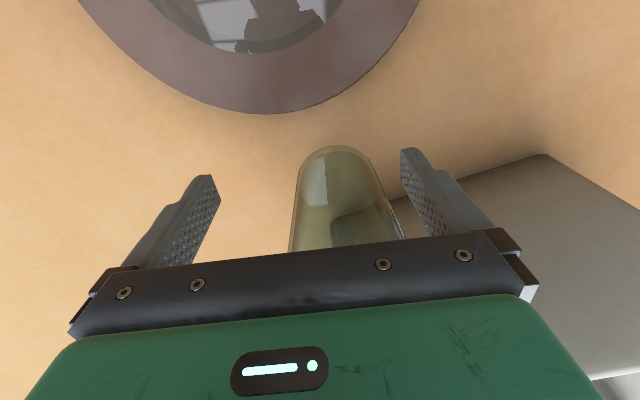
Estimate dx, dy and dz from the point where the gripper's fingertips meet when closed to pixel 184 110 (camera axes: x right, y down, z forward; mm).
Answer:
(-93, -52, 39)

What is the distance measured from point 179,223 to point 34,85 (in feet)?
0.577

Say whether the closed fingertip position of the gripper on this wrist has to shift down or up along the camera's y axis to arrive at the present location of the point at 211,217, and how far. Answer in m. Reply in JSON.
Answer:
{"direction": "down", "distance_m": 0.024}

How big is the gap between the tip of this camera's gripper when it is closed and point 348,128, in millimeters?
73

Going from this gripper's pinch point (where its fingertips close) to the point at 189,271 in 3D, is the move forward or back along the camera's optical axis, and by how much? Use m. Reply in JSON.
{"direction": "back", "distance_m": 0.085}

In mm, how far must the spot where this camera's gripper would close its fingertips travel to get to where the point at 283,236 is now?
129

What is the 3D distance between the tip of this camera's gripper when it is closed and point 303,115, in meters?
0.067

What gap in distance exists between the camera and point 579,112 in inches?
8.43

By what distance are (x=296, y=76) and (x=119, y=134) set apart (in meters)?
0.151

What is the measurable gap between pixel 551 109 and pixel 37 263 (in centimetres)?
50.3

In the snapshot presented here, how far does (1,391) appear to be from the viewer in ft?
1.490

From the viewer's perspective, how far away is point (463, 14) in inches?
6.87

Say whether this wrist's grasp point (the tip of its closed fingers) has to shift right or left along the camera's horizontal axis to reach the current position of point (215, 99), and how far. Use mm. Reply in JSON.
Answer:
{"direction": "left", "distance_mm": 57}

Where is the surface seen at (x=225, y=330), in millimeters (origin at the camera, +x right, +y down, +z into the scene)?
(-21, 29, 61)

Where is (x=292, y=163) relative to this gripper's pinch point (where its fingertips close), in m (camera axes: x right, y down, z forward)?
(-0.015, -0.016, 0.067)

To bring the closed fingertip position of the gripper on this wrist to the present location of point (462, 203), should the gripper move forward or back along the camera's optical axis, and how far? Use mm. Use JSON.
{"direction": "back", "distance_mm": 57}

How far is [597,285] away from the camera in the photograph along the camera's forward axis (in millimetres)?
141

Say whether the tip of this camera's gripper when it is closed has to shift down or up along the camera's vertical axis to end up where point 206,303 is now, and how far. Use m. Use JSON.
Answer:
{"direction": "down", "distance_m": 0.041}

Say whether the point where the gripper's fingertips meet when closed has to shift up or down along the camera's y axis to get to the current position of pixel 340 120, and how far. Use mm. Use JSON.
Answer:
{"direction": "up", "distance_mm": 47}

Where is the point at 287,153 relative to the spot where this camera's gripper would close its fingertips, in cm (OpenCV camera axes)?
(-1.9, -2.4, 6.2)
